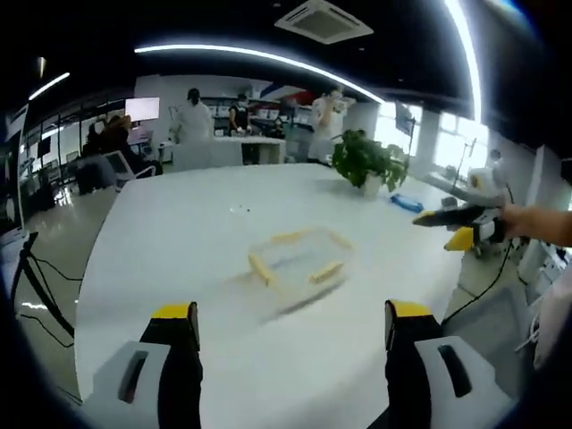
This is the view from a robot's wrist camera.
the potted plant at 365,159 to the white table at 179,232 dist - 74 centimetres
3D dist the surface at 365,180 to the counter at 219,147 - 86 centimetres
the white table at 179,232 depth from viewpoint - 43 centimetres
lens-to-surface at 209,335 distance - 21 centimetres
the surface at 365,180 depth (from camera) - 81 centimetres
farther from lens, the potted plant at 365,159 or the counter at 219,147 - The counter
